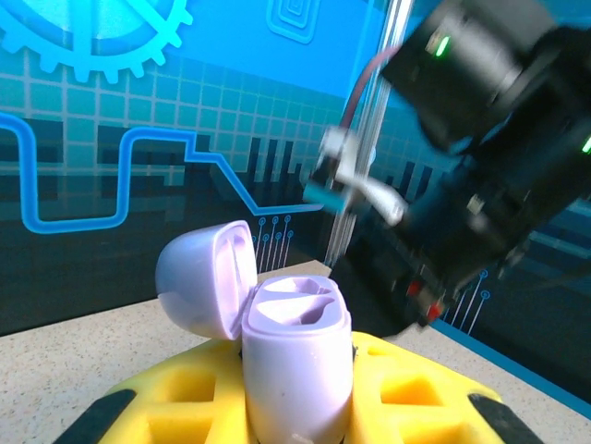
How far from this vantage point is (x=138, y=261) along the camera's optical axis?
0.589 m

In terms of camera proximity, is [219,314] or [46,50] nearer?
[219,314]

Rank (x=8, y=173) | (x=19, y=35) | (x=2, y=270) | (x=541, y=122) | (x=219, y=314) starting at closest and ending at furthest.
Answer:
1. (x=219, y=314)
2. (x=541, y=122)
3. (x=19, y=35)
4. (x=8, y=173)
5. (x=2, y=270)

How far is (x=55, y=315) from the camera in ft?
1.725

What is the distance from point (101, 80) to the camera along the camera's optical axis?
0.465 m

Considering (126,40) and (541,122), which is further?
(126,40)

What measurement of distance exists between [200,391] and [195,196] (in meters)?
0.582

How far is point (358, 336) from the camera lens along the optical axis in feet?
0.271

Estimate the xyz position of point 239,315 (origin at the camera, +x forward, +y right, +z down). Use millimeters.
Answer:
(73, -11, 19)

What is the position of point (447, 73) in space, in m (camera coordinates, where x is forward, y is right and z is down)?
(0.173, 0.074, -0.072)

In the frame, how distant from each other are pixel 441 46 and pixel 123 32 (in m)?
0.446

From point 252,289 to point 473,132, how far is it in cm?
15.4

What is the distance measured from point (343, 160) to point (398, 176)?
0.633 m

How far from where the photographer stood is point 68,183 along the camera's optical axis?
479 millimetres

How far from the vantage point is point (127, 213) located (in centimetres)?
55.1

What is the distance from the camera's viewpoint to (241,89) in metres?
0.613

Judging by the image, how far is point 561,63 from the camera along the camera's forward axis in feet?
0.550
